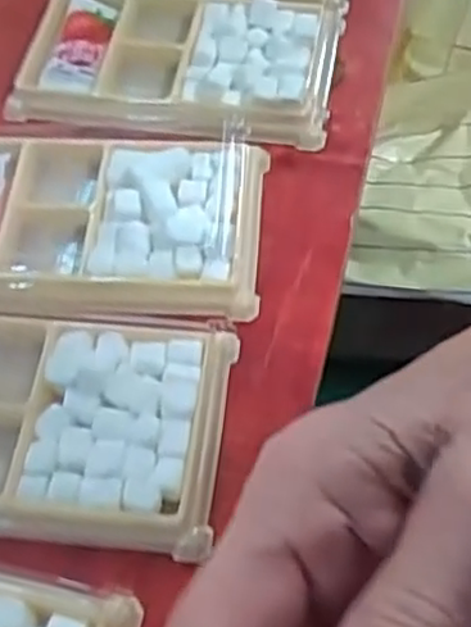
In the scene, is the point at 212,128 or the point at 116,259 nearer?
the point at 116,259

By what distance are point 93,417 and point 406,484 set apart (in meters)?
0.142

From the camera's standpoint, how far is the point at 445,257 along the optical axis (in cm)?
76.9

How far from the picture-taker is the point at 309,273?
0.319m

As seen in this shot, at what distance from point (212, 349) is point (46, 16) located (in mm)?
193

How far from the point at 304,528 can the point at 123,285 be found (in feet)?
0.545

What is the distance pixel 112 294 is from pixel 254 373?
0.200 ft

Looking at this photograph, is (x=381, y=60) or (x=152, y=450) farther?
(x=381, y=60)

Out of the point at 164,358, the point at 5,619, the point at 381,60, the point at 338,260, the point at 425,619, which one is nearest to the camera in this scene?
the point at 425,619

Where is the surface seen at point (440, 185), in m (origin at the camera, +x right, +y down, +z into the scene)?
(0.197, -0.123, 0.806)

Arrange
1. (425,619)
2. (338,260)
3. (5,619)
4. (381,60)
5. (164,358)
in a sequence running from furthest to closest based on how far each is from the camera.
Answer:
(381,60) > (338,260) > (164,358) > (5,619) > (425,619)

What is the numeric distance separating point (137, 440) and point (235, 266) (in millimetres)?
74

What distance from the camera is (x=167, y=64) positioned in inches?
14.88

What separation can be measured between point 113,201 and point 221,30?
4.04 inches

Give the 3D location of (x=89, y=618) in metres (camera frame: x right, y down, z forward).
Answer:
(-0.043, 0.090, 0.252)

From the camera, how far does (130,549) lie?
27.1 centimetres

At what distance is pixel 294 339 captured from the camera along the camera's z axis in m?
0.307

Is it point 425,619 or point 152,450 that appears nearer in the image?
point 425,619

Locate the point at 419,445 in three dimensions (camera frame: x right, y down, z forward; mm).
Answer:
(36, 26, 166)

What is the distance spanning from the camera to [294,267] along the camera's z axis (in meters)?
0.322

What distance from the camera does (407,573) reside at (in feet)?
0.519

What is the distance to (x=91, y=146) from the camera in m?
0.344

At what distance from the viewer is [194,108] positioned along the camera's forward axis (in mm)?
352
